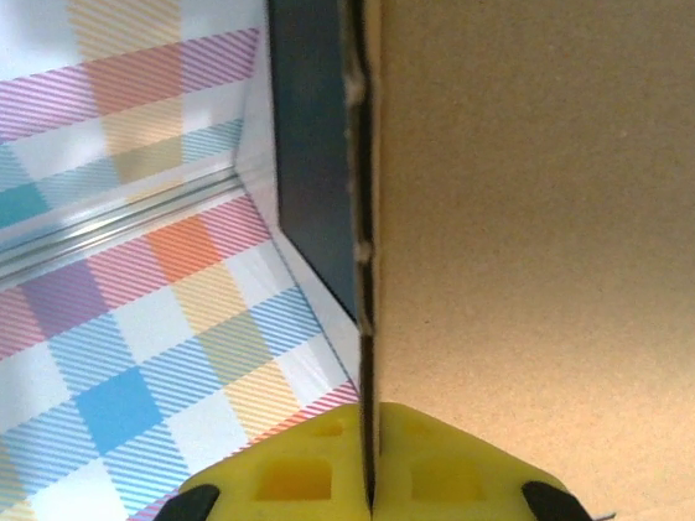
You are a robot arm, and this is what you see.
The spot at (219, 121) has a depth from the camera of 0.636 meters.
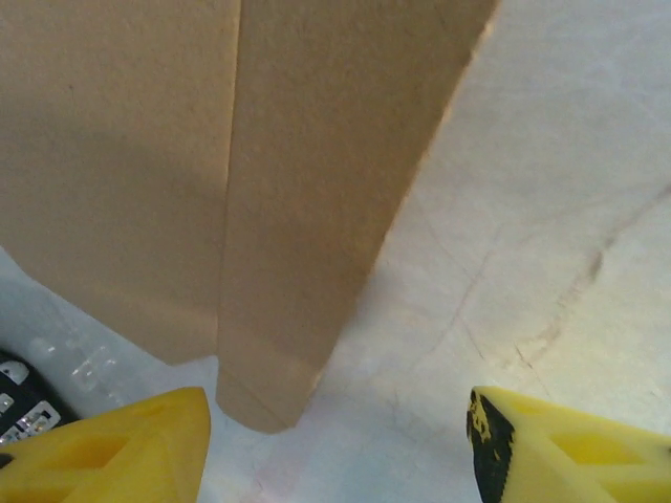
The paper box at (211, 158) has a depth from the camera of 0.096 meters.
